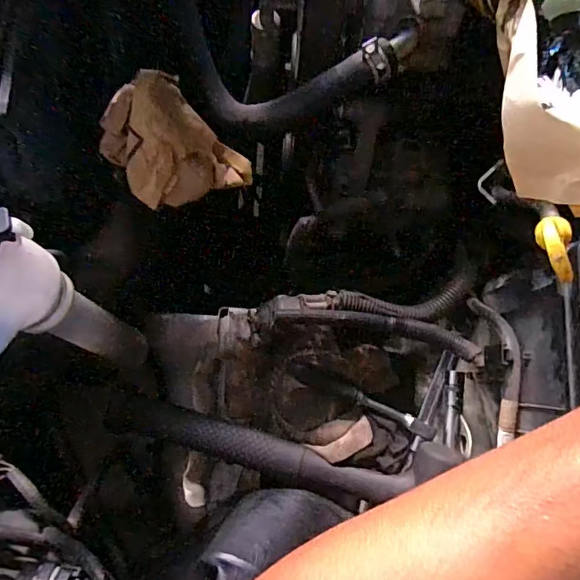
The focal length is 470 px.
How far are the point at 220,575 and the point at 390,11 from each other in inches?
15.33

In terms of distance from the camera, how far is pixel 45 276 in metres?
0.238

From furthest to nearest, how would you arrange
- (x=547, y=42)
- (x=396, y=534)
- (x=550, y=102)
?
(x=547, y=42)
(x=550, y=102)
(x=396, y=534)

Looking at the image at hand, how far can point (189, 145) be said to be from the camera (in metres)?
0.322

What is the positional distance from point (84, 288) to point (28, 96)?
13.5cm

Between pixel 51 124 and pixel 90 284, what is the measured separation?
0.381 ft

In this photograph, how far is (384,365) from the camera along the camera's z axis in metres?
0.385

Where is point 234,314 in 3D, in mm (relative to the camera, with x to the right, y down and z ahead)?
(-50, 22, 425)

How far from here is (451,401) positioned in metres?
0.392

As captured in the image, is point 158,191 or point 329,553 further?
point 158,191

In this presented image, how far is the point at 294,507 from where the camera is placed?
1.141ft

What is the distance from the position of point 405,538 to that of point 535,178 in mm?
219

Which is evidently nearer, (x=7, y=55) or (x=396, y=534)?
(x=396, y=534)

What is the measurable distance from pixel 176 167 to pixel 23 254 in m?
0.133

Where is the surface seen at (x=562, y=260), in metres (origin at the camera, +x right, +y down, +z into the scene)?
(0.125, -0.014, 0.219)

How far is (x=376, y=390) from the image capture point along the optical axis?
0.383 metres

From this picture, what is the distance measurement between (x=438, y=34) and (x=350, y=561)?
0.346 metres

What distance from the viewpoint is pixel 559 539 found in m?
0.187

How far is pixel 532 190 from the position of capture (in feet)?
0.971

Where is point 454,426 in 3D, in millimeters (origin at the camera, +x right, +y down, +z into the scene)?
(134, 111, 388)

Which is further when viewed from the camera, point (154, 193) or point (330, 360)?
point (330, 360)

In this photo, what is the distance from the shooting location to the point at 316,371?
0.384 m

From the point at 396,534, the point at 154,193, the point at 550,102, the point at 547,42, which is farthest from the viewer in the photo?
the point at 547,42
